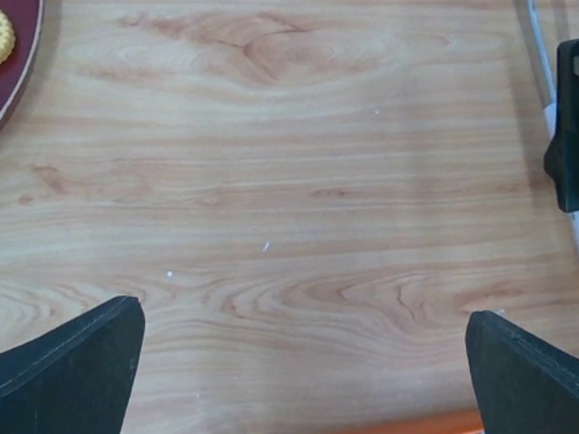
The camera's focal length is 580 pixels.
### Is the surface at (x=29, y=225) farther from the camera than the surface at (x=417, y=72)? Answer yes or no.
no

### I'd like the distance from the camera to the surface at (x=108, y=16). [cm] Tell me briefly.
The camera is 40.3 cm from the surface at (x=108, y=16).

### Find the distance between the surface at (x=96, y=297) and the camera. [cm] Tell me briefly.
It's roughly 36.0 cm from the lens.

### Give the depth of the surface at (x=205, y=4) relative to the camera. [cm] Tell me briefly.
41.4 cm, roughly.

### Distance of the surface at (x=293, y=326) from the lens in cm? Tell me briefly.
Somewhere near 37.0 cm.

